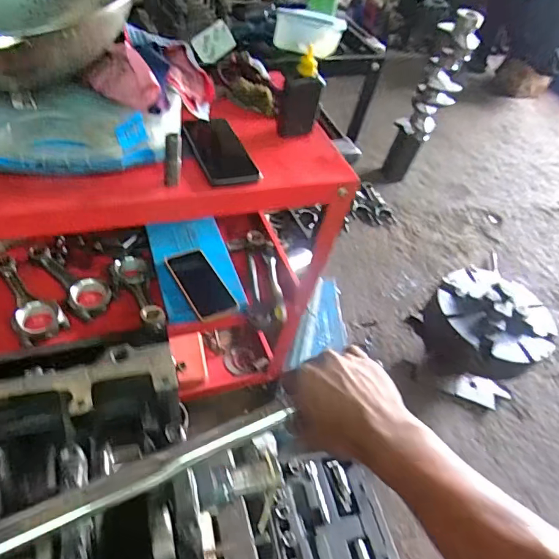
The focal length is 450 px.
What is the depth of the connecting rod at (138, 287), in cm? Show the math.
Edge pixels: (127, 255), (155, 328)
Actual span: about 15.0 cm
Span in pixels = sqrt((155 - 127)^2 + (328 - 255)^2) = 78 px
Distance = focal length * actual span / span in pixels = 450 * 15.0 / 78 = 86.5 cm
